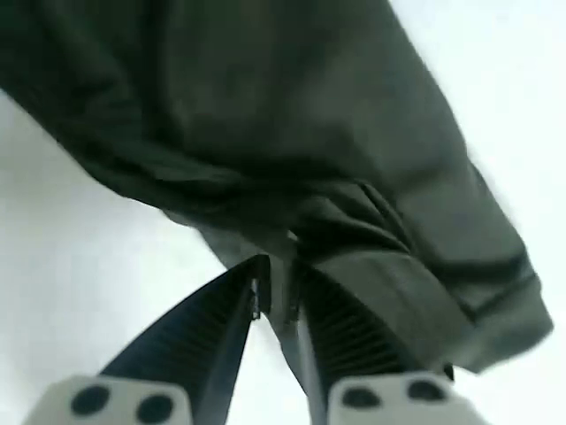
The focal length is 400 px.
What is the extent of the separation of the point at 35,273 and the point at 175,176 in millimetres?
91

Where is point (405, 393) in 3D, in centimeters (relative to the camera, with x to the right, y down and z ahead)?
(2.1, 3.4, 7.4)

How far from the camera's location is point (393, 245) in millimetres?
177

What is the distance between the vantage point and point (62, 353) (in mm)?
212

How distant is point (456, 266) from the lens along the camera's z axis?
0.603ft

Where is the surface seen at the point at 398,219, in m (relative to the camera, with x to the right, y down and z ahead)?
(0.046, 0.003, 0.175)

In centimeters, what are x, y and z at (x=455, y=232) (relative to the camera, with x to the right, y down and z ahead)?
(7.3, 0.9, 17.9)

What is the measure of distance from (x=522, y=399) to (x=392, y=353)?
19.2 cm

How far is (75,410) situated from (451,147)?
155 millimetres

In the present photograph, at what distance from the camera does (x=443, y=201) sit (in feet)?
0.57

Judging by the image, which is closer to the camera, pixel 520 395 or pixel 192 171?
pixel 192 171

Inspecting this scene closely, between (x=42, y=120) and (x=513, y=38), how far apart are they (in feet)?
0.62

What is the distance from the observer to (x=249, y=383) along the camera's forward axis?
0.22 meters

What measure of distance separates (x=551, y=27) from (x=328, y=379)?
15.6 cm

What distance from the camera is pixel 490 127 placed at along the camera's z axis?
16.7cm

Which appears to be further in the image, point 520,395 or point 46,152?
point 520,395

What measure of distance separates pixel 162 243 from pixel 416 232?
0.382 feet

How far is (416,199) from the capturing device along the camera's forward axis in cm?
17.3

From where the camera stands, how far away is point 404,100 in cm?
16.0

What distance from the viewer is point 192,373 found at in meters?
0.08
